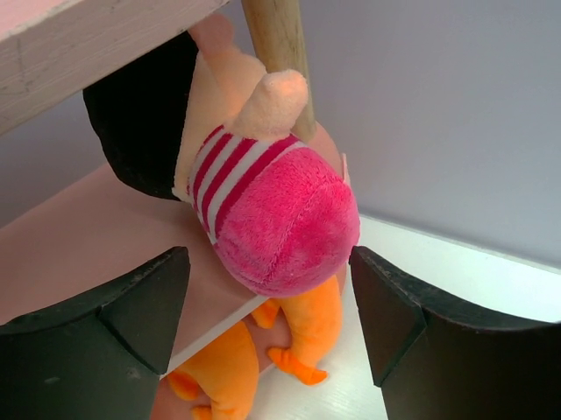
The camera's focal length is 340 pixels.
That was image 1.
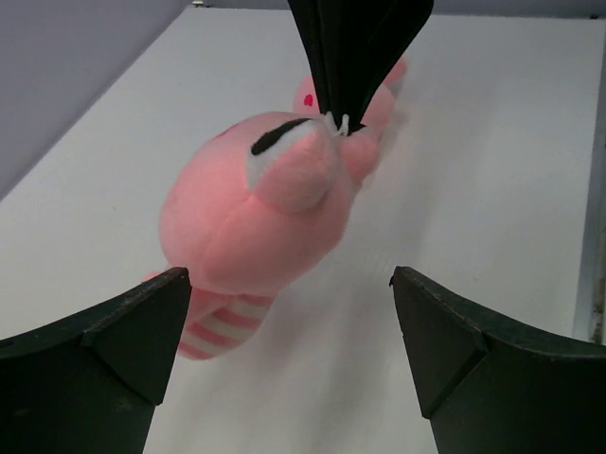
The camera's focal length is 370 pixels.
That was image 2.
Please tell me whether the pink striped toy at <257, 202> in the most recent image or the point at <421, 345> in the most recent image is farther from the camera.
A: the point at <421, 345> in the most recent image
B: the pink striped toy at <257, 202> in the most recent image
B: the pink striped toy at <257, 202> in the most recent image

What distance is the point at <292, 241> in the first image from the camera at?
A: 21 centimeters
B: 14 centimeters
B: 14 centimeters

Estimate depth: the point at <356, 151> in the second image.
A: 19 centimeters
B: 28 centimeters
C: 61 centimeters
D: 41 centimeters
A: 19 centimeters

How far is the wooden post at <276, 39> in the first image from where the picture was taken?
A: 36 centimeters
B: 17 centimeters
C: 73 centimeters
B: 17 centimeters

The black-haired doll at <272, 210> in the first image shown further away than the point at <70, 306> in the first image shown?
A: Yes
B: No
A: Yes

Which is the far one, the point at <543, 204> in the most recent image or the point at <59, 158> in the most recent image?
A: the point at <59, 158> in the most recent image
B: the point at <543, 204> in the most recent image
A: the point at <59, 158> in the most recent image

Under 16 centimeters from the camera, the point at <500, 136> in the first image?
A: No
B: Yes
A: No

